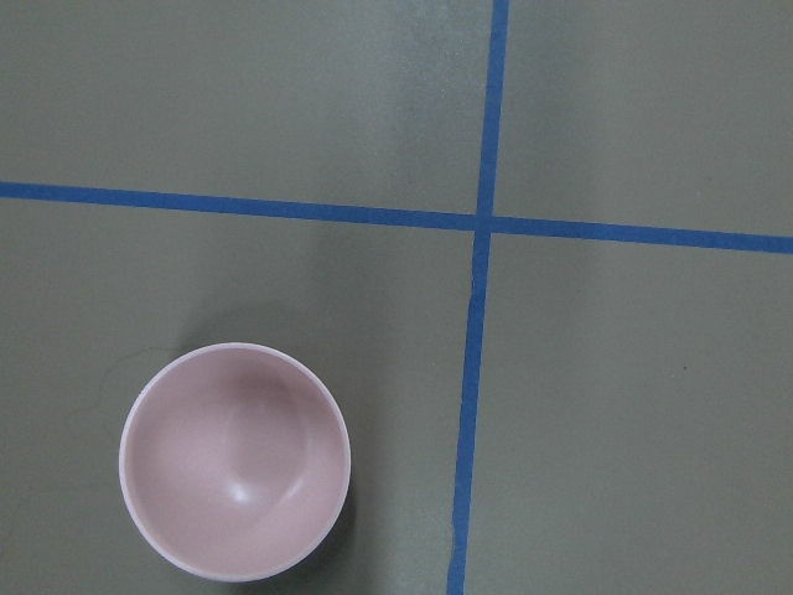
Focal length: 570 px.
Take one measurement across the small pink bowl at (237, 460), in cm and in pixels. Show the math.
Physical size ≈ 12.1 cm
Opposite edges: (119, 462), (351, 462)
Apparent size = 351 - 119 = 232 px
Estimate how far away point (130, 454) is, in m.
0.301
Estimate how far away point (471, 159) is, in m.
0.356
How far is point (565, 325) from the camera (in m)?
0.347
